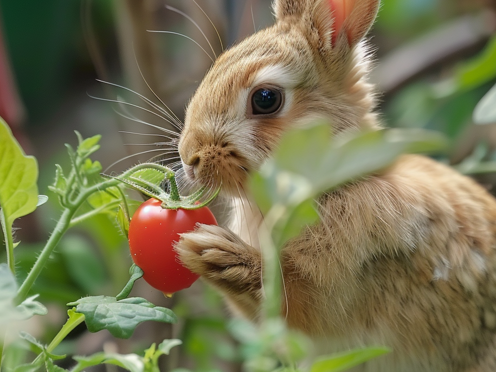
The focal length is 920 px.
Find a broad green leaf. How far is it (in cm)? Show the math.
Pixel: (332, 160)
Opposite edges: (251, 183), (437, 133)
Span in pixels = √((437 - 251)² + (183 - 133)²) = 193 px
Real span ≈ 4.9 cm
Depth = focal length × real span / span in pixels = 920 × 4.9 / 193 = 23.4 cm
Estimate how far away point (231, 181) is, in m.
0.370
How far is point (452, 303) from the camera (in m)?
0.385
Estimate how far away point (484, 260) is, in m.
0.397
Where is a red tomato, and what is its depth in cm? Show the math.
Pixel: (162, 242)
Opposite edges: (160, 202), (162, 292)
Span in pixels = √((162 - 160)² + (292 - 202)²) = 90 px
Real span ≈ 3.1 cm
Depth = focal length × real span / span in pixels = 920 × 3.1 / 90 = 31.7 cm
